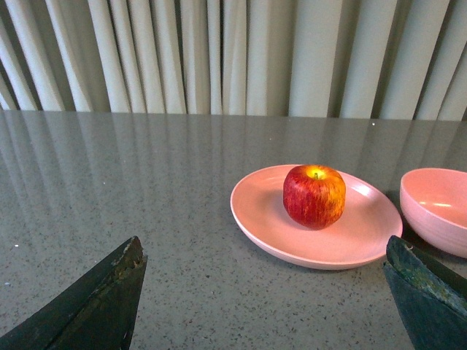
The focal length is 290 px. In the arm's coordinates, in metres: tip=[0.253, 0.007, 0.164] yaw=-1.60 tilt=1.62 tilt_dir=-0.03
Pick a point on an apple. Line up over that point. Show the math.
Apple: pixel (314, 187)
Spot straight below the gripper: below the image
Error right in the image: about 0.080 m
Error up in the image: about 0.187 m
Image right, in the arm's axes = (cos(yaw), sin(yaw)) = (cos(-1.60), sin(-1.60)) = (-0.029, -1.000)
Image up, in the arm's axes = (-sin(yaw), cos(yaw)) = (1.000, -0.029)
Move = error right * image right + error up * image up = 0.080 * (-0.029, -1.000) + 0.187 * (1.000, -0.029) = (0.185, -0.085) m
Goal = tip + move = (0.253, 0.007) + (0.185, -0.085) = (0.438, -0.078) m
Length of the move = sqrt(0.185^2 + (-0.085)^2) = 0.204 m
Lined up before the move (within 0.02 m)? 0.204 >= 0.02, so no
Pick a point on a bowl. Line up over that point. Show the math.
Bowl: pixel (433, 192)
Spot straight below the gripper: below the image
Error right in the image: about 0.254 m
Error up in the image: about 0.242 m
Image right, in the arm's axes = (cos(yaw), sin(yaw)) = (cos(-1.60), sin(-1.60)) = (-0.029, -1.000)
Image up, in the arm's axes = (-sin(yaw), cos(yaw)) = (1.000, -0.029)
Move = error right * image right + error up * image up = 0.254 * (-0.029, -1.000) + 0.242 * (1.000, -0.029) = (0.235, -0.261) m
Goal = tip + move = (0.253, 0.007) + (0.235, -0.261) = (0.488, -0.254) m
Length of the move = sqrt(0.235^2 + (-0.261)^2) = 0.351 m
Lined up before the move (within 0.02 m)? 0.351 >= 0.02, so no
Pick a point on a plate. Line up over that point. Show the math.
Plate: pixel (354, 242)
Spot straight below the gripper: below the image
Error right in the image: about 0.130 m
Error up in the image: about 0.171 m
Image right, in the arm's axes = (cos(yaw), sin(yaw)) = (cos(-1.60), sin(-1.60)) = (-0.029, -1.000)
Image up, in the arm's axes = (-sin(yaw), cos(yaw)) = (1.000, -0.029)
Move = error right * image right + error up * image up = 0.130 * (-0.029, -1.000) + 0.171 * (1.000, -0.029) = (0.167, -0.135) m
Goal = tip + move = (0.253, 0.007) + (0.167, -0.135) = (0.420, -0.128) m
Length of the move = sqrt(0.167^2 + (-0.135)^2) = 0.215 m
Lined up before the move (within 0.02 m)? 0.215 >= 0.02, so no
